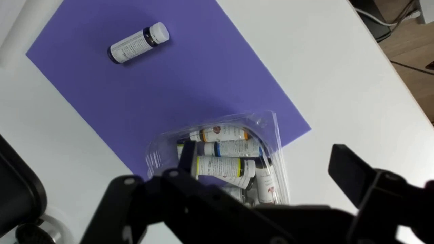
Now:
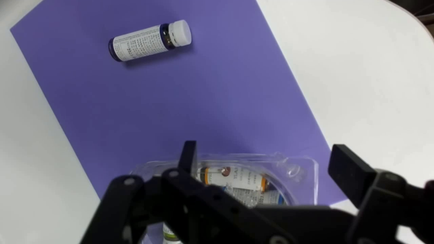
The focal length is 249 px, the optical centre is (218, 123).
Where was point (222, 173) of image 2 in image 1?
[214, 131]
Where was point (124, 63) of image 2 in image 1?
[122, 64]
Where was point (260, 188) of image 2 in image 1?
[244, 138]
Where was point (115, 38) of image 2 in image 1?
[111, 46]
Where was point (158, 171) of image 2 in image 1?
[168, 140]
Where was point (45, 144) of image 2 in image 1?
[78, 138]
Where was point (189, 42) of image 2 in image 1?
[167, 38]
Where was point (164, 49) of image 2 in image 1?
[150, 48]
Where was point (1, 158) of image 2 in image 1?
[47, 155]
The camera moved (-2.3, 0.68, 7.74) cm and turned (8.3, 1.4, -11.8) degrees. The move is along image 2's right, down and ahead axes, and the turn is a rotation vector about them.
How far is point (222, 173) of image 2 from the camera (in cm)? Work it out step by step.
In image 1: (214, 131)
Lens distortion: small
Without the rotation = (214, 131) rotated by (-8.3, -1.4, 11.8) degrees = (203, 166)
Parallax in x = 203 - 222 = -19 px
Pixels from centre = 203 - 218 = -15 px
Depth = (focal length · move right - pixels from centre · move ahead) / parallax = (249 · (-2.3) - (-15) · 7.74) / (-19) = (-572.7 - (-116.1)) / (-19) = -456.6 / (-19) = 24.0 cm
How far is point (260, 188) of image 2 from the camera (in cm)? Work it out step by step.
In image 1: (244, 138)
Lens distortion: small
Without the rotation = (244, 138) rotated by (-8.3, -1.4, 11.8) degrees = (231, 179)
Parallax in x = 231 - 260 = -29 px
Pixels from centre = 231 - 218 = 13 px
Depth = (focal length · move right - pixels from centre · move ahead) / parallax = (249 · (-2.3) - 13 · 7.74) / (-29) = (-572.7 - 100.62) / (-29) = -673.32 / (-29) = 23.2 cm
